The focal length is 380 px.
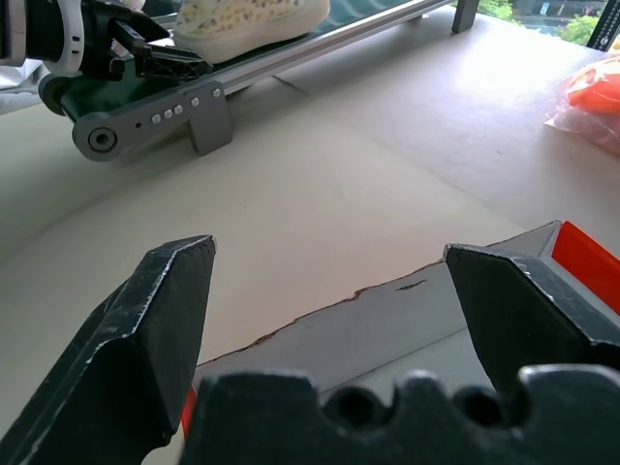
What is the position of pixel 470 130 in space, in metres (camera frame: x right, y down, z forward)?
(0.163, -0.103, 0.388)

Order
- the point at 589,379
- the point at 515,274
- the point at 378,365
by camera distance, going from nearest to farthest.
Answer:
1. the point at 589,379
2. the point at 515,274
3. the point at 378,365

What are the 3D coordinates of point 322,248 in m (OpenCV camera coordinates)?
(0.010, 0.013, 0.287)

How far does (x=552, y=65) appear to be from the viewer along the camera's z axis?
0.476 m

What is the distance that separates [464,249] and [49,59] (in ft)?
1.030

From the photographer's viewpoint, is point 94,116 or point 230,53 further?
point 230,53

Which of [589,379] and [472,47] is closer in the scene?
[589,379]

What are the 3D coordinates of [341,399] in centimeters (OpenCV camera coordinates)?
(0.4, 2.2, 4.9)

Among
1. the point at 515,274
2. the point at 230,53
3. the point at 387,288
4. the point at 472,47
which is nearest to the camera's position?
the point at 515,274

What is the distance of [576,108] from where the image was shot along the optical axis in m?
0.353

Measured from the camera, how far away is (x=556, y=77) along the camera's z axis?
17.92 inches

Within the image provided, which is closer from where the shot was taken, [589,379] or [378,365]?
[589,379]

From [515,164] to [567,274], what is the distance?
0.180 meters

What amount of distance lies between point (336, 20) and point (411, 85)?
0.114 metres

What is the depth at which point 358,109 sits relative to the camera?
16.48 inches

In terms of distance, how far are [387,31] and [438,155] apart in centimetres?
28.8

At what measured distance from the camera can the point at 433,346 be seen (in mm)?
229

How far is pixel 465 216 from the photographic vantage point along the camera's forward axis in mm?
307

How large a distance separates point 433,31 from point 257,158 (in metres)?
0.370

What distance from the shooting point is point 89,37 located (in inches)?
10.54

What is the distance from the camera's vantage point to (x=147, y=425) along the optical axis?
65 millimetres

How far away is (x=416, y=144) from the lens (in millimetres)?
373

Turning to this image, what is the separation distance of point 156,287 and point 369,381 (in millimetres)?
176
